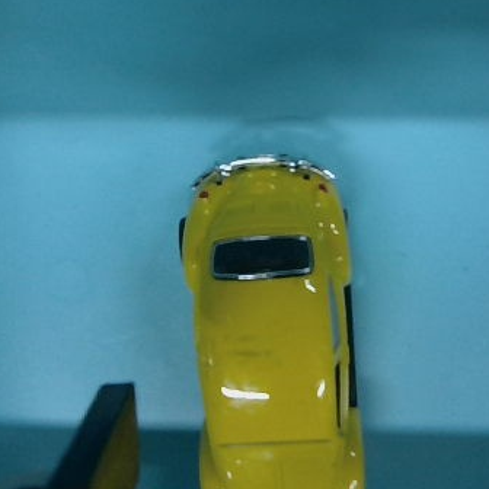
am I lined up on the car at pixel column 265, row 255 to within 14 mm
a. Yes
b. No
b. No
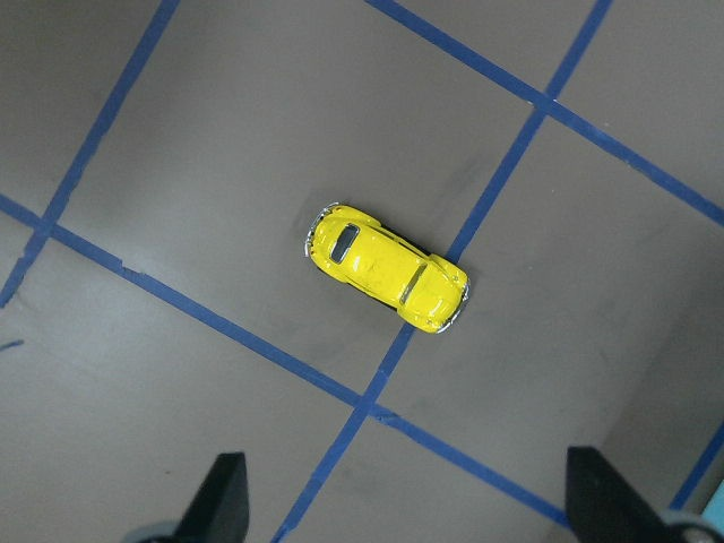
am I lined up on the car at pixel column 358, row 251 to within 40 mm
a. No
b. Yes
a. No
